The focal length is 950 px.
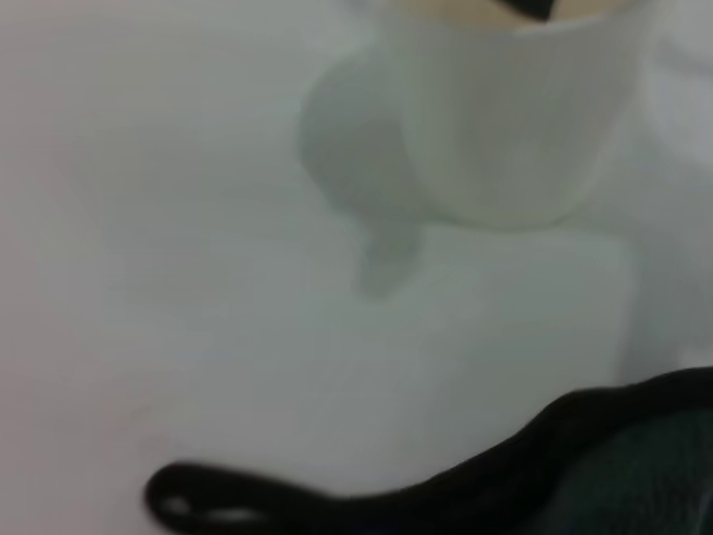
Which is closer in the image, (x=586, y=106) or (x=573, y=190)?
(x=586, y=106)

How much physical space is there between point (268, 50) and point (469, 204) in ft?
0.282

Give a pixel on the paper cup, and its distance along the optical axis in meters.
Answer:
(517, 98), 0.193 meters

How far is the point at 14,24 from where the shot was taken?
0.298 m

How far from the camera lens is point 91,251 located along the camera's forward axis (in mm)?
251

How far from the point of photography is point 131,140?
0.270m

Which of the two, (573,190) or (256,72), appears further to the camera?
(256,72)

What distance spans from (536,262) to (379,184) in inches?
1.88

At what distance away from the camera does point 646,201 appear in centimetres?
24.5

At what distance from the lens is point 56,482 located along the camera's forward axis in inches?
8.59

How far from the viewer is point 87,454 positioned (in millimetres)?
221

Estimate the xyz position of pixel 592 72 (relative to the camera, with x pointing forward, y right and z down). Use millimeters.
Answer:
(186, 47, -39)

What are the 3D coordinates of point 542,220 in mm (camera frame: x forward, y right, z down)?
(244, 48, -12)

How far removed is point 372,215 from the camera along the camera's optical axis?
250mm

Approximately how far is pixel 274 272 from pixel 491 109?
7.5 cm

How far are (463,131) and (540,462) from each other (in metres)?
0.075

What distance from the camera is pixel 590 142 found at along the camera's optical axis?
0.714 ft
